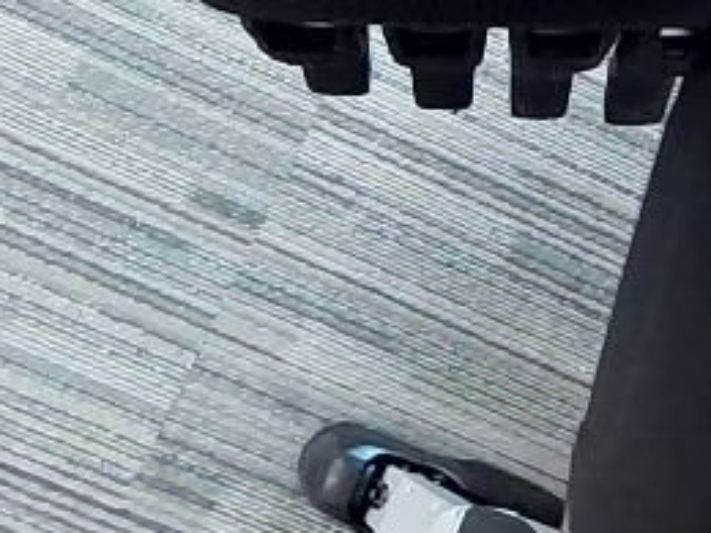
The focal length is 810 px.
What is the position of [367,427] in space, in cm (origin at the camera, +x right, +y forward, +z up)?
(1.0, 55.9, -10.7)

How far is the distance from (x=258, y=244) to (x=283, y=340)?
66 millimetres

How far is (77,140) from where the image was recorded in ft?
1.889

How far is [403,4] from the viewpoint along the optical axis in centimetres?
6.7

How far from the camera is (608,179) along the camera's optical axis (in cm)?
55.6

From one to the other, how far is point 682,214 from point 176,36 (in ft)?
1.812

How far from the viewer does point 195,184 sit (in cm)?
57.2

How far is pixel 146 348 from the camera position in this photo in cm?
56.8

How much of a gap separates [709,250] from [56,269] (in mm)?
559

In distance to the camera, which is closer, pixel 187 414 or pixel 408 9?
pixel 408 9

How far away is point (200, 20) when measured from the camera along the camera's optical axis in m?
0.575

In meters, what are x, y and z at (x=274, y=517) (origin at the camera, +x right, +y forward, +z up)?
(-0.049, 0.558, -0.162)

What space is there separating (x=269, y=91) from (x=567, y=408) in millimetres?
299

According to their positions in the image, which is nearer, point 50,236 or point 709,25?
point 709,25

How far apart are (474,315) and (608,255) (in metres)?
0.104

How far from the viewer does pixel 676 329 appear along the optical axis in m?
0.063

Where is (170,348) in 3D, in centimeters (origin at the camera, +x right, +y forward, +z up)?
(-11.7, 56.8, -5.2)

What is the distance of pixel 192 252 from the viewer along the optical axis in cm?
57.0

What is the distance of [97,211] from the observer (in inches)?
22.58

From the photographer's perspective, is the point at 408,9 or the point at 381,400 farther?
the point at 381,400

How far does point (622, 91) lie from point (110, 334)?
19.77 inches
